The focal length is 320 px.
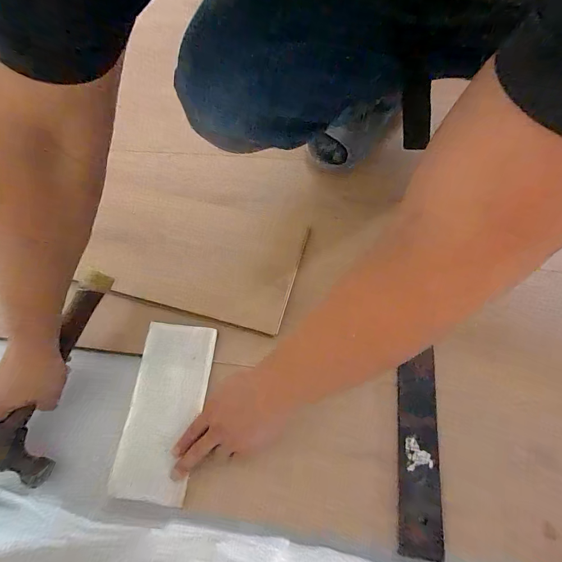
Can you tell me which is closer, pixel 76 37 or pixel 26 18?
pixel 26 18

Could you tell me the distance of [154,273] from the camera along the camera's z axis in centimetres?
57.2

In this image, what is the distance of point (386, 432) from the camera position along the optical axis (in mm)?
430

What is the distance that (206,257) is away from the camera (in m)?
0.595

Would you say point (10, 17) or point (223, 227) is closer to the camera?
point (10, 17)

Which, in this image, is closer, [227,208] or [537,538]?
[537,538]

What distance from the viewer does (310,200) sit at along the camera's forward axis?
0.617 metres

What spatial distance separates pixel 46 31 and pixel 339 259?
1.477 ft

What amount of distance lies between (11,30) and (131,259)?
386 mm

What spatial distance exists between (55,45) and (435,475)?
56.9cm

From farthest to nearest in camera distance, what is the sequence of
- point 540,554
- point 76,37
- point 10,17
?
point 540,554 → point 76,37 → point 10,17

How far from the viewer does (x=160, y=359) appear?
47.7cm

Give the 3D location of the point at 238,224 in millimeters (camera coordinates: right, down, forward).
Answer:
(-81, -111, 618)

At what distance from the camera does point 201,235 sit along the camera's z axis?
0.595 m

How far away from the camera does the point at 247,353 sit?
0.505 meters

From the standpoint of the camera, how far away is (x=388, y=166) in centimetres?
55.6

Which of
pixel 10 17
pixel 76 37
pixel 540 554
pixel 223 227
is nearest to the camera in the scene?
pixel 10 17

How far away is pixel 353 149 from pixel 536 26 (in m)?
0.370

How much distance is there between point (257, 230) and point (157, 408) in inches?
13.85

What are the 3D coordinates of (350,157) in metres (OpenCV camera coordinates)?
(0.129, -0.230, 0.593)

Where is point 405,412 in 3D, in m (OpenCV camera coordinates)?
(0.170, 0.179, 0.431)

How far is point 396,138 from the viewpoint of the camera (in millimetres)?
552

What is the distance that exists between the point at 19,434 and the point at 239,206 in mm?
488
